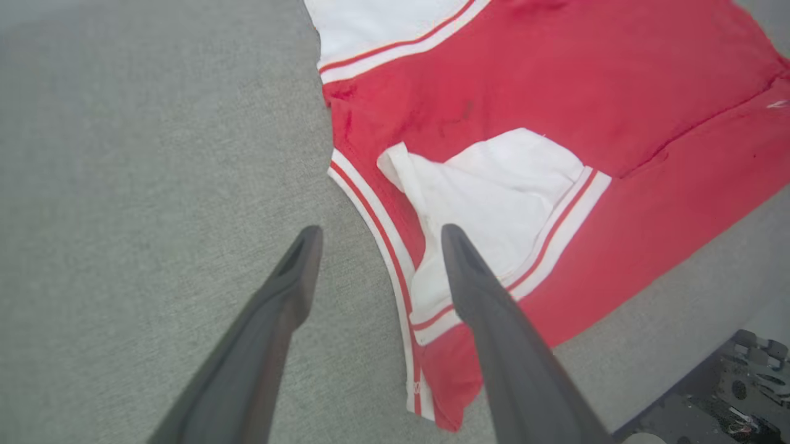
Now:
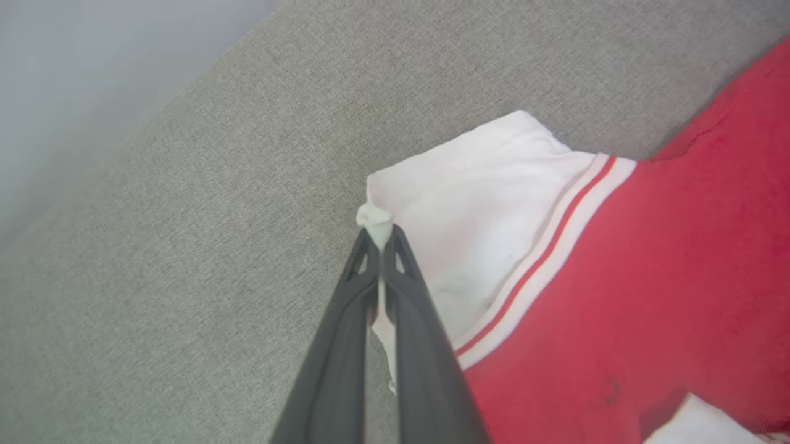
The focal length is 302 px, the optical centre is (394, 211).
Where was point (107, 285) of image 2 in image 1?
[136, 27]
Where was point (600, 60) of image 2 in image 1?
out of view
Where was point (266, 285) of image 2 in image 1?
[251, 33]
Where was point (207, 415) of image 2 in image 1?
[179, 98]
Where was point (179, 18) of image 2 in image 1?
out of view
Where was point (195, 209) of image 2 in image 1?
out of view
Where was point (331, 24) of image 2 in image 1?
out of view
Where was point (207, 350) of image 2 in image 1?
[195, 62]
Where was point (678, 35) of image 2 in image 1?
out of view
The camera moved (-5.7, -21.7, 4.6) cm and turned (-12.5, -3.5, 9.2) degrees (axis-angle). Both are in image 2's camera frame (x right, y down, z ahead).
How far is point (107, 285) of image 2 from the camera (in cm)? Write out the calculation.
Same point in image 1: (136, 27)
Lens distortion: too large to triangulate
Estimated depth: about 17.6 cm
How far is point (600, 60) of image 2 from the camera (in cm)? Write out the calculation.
Same point in image 1: out of view, so can't triangulate
Estimated depth: about 17.4 cm
